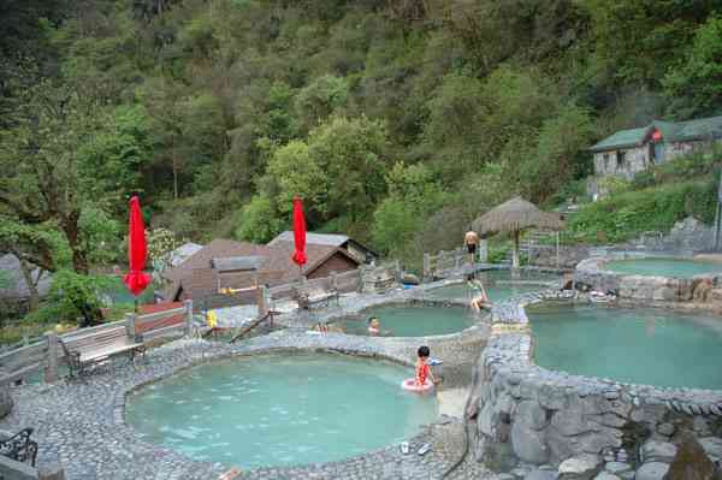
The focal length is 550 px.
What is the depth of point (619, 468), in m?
6.07
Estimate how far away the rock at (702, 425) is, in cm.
598.0
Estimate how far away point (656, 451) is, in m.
6.00
